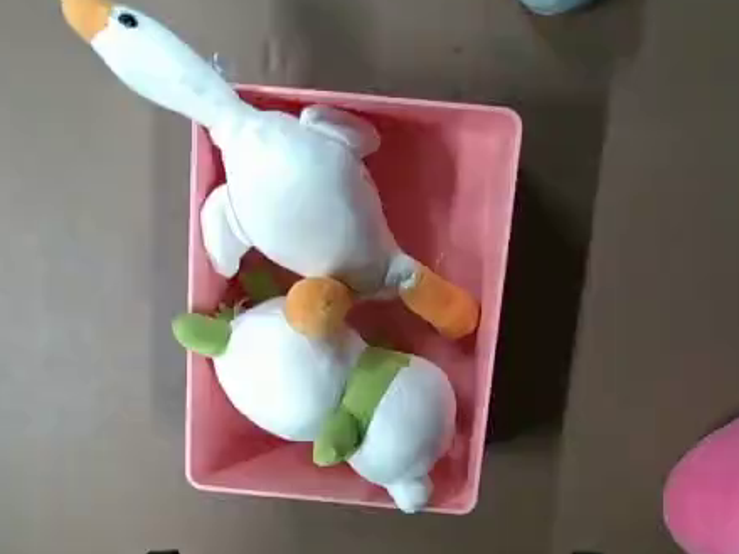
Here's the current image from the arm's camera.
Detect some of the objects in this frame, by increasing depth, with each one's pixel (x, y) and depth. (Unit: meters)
white green plush toy: [389, 415]; 0.496 m
pink plastic bin: [445, 174]; 0.574 m

